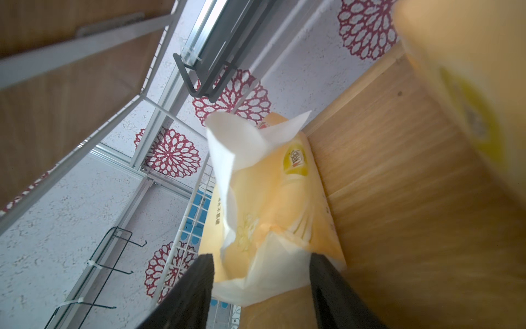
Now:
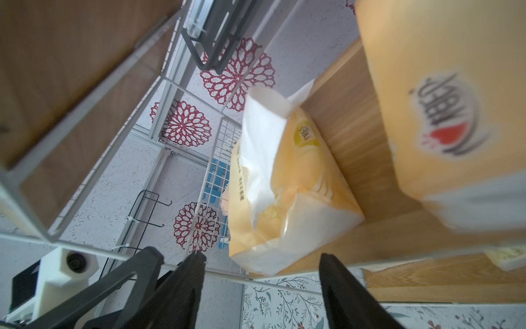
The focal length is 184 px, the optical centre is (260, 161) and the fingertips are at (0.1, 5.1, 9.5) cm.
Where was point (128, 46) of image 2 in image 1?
[65, 30]
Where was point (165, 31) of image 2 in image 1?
[141, 34]
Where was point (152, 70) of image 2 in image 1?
[128, 86]
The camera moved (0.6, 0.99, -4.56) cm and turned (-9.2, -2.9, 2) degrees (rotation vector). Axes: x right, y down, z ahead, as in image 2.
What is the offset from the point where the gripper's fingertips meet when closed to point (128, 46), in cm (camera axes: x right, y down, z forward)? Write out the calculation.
Match in image 1: (65, 30)
Lens distortion: small
Corrected for the turn = (65, 30) rotated by (9.2, 2.9, -2) degrees = (54, -3)
Disparity in x = 54 - 128 = -74 px
Pixels from centre = 54 - 260 = -206 px
Depth = (focal length * move right - pixels from centre * move ahead) / disparity = (184 * 0.6 - (-206) * (-4.56)) / (-74) = (110.4 - 939.36) / (-74) = -828.96 / (-74) = 11.2 cm
Right of the camera ≈ -8.1 cm
Down from the camera ≈ -6.5 cm
From the fingertips = (right, down, depth) - fingertips = (-8.1, -6.5, 11.2) - (0.1, 5.1, 9.5) = (-8.2, -11.6, 1.7) cm
Would closing now pinch that exact spot? no
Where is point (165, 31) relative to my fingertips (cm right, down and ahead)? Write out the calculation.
Match in image 1: (141, 34)
Lens distortion: small
Corrected for the turn = (141, 34) rotated by (9.2, 2.9, -2) degrees = (134, -5)
Disparity in y = -5 - 31 = -36 px
Pixels from centre = -5 - 161 = -166 px
Depth = (focal length * move down - pixels from centre * move ahead) / disparity = (184 * 0.99 - (-166) * (-4.56)) / (-36) = (182.16 - 756.96) / (-36) = -574.8 / (-36) = 16.0 cm
Right of the camera ≈ -8.3 cm
Down from the camera ≈ -10.5 cm
From the fingertips = (right, down, depth) - fingertips = (-8.3, -10.5, 16.0) - (0.1, 5.1, 9.5) = (-8.4, -15.6, 6.5) cm
Would closing now pinch that exact spot? no
